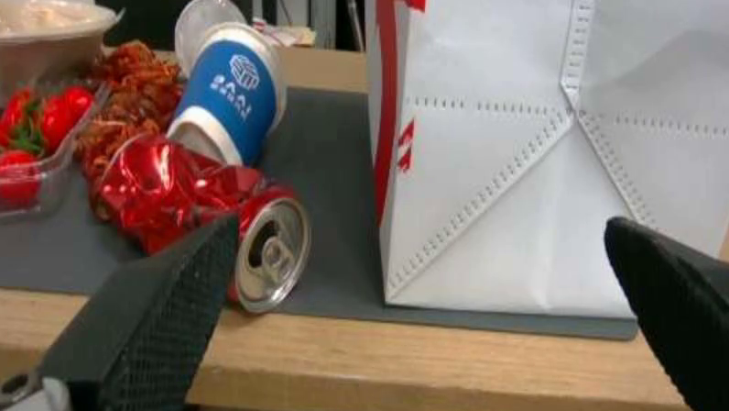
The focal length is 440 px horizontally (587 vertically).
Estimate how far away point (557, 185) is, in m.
0.246
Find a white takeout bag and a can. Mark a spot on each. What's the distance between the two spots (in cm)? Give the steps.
White takeout bag: at (581, 34), depth ≈ 22.2 cm
Can: at (233, 103), depth ≈ 35.6 cm
Difference across the image ≈ 22.0 cm
Depth difference = 35.6 - 22.2 = 13.4 cm
Total distance = sqrt(difference across the image^2 + depth difference^2) = sqrt(22.0^2 + 13.4^2) = 25.8 cm
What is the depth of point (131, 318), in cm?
7.6
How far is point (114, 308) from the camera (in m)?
0.078
